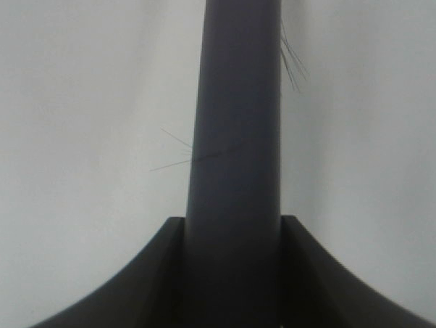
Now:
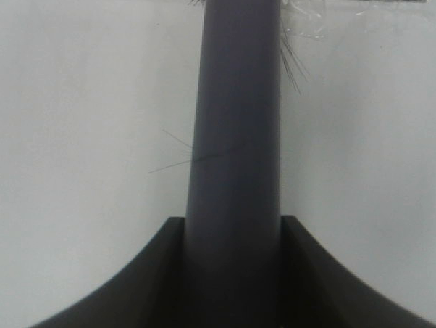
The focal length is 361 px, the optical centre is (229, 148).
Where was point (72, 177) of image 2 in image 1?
[110, 73]
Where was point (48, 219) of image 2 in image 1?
[93, 104]
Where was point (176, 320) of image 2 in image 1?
on the gripper
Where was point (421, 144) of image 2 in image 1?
[383, 53]
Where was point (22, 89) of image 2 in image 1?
[71, 4]
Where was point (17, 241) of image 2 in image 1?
[71, 119]
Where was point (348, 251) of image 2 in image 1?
[320, 135]
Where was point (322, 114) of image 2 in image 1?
[305, 27]
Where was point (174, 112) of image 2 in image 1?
[187, 24]
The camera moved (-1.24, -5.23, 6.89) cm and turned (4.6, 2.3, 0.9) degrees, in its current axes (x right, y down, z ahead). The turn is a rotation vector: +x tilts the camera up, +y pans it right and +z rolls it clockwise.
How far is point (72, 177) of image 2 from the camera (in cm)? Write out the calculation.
Match in image 1: (110, 73)
Lens distortion: small
With the camera's turn undone = (110, 73) rotated by (-4.6, -2.3, -0.9) degrees = (94, 104)
Shift in y = 104 − 177 = -73 px
Pixels from centre = 104 − 148 = -44 px
Depth = (focal length × move down − pixels from centre × move ahead) / shift = (361 × (-5.23) − (-44) × 6.89) / (-73) = (-1888.03 − (-303.16)) / (-73) = -1584.87 / (-73) = 21.7 cm
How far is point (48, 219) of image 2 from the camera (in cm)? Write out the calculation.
Match in image 1: (93, 104)
Lens distortion: small
With the camera's turn undone = (93, 104) rotated by (-4.6, -2.3, -0.9) degrees = (77, 135)
Shift in y = 135 − 219 = -84 px
Pixels from centre = 135 − 148 = -13 px
Depth = (focal length × move down − pixels from centre × move ahead) / shift = (361 × (-5.23) − (-13) × 6.89) / (-84) = (-1888.03 − (-89.57)) / (-84) = -1798.46 / (-84) = 21.4 cm
